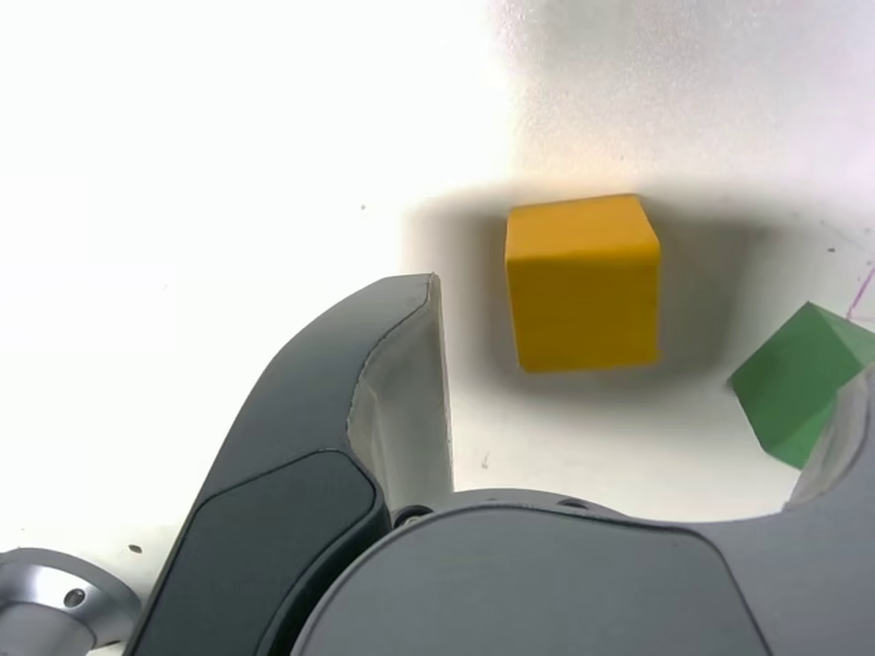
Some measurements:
Input: After rotating the frame by 180°, which direction from the green cube at (x=788, y=383), left or right, would you look to find the yellow cube at (x=581, y=258)?
1) left
2) right
Output: 2)
Input: Panning which way, left or right, would carry the yellow cube at (x=581, y=258) out of view before it ever reaches the centre?
1) right
2) left
Output: 2)
Input: If you slide a card upward over the picture from the bottom, which of the green cube at (x=788, y=383) or the yellow cube at (x=581, y=258) disappears later?
1) the yellow cube
2) the green cube
Output: 1)
